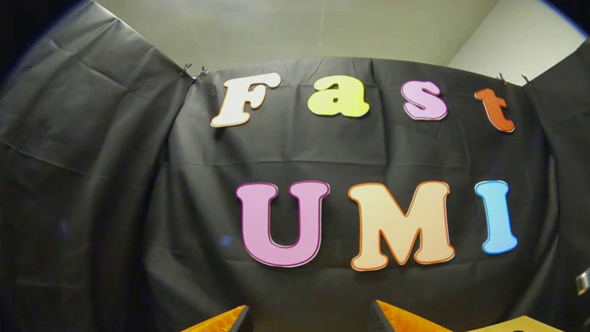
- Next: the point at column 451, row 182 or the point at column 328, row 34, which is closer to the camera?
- The point at column 451, row 182.
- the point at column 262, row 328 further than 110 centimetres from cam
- No.
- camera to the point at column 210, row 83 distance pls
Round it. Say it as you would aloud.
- One hundred fourteen centimetres.
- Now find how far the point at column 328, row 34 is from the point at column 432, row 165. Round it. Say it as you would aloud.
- Two hundred one centimetres.
